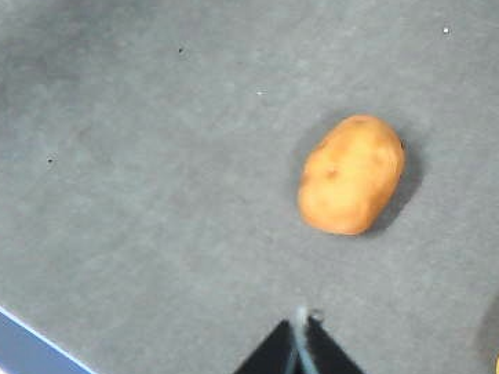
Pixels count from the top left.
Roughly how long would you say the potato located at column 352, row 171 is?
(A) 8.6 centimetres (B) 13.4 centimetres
(A) 8.6 centimetres
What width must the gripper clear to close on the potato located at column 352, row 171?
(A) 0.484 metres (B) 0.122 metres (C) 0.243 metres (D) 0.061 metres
(D) 0.061 metres
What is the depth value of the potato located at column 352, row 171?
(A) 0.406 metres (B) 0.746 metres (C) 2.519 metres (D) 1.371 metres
(A) 0.406 metres
